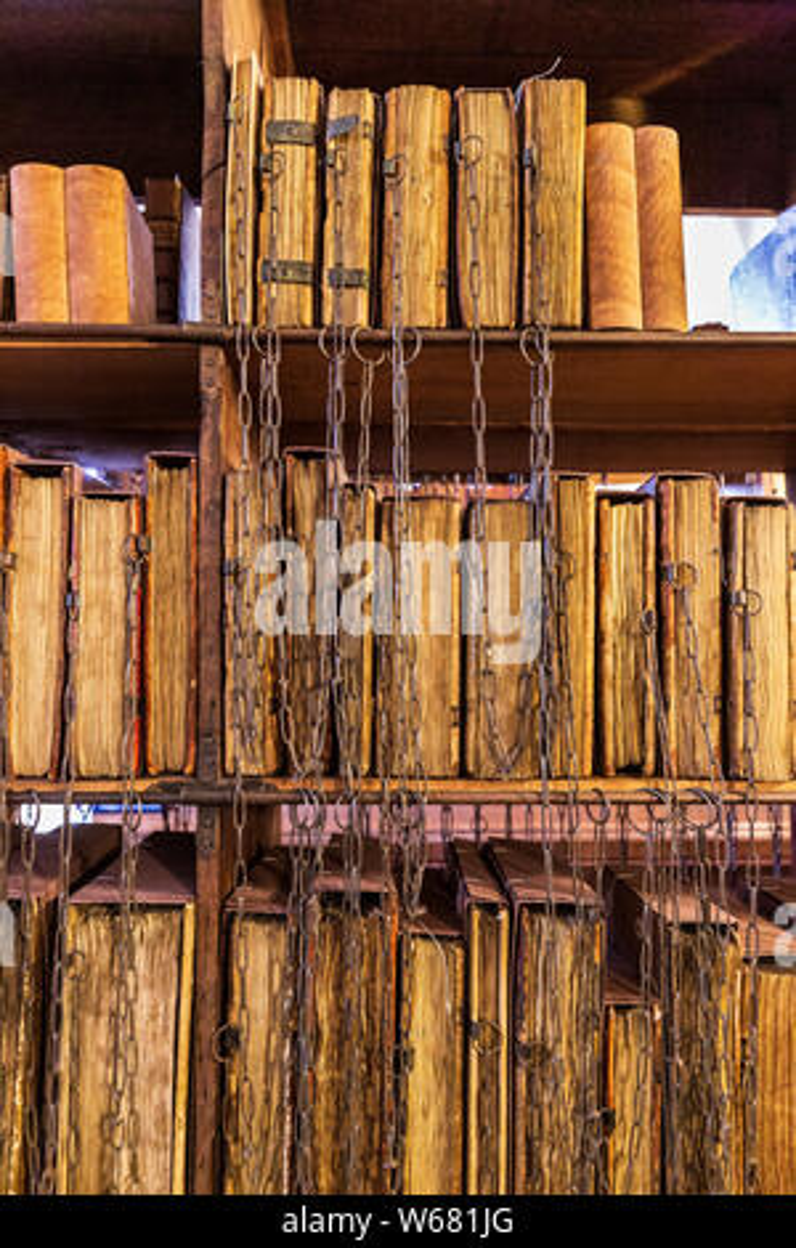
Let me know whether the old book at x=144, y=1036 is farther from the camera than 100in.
no
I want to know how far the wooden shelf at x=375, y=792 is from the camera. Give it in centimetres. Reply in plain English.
From the viewpoint of this photo, the wooden shelf at x=375, y=792 is 115.4cm away.
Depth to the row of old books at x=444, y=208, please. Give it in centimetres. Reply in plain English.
In camera coordinates, the row of old books at x=444, y=208 has a depth of 119.7cm.
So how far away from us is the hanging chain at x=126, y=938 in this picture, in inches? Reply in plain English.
The hanging chain at x=126, y=938 is at a depth of 44.6in.
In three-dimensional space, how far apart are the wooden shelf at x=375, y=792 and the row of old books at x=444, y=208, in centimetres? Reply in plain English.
The distance from the wooden shelf at x=375, y=792 to the row of old books at x=444, y=208 is 70.5cm.
